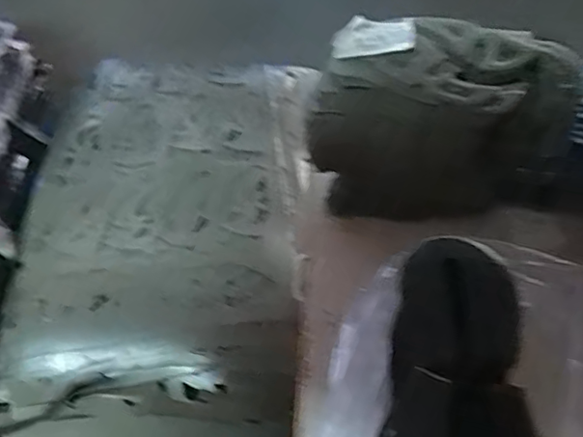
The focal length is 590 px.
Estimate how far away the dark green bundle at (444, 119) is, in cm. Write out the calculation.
Opposite edges: (307, 114), (576, 114)
True size ≈ 26.9 cm
Size in the image = 576 − 307 = 269 px
Depth = focal length × true size / size in the image = 590 × 26.9 / 269 = 59.0 cm
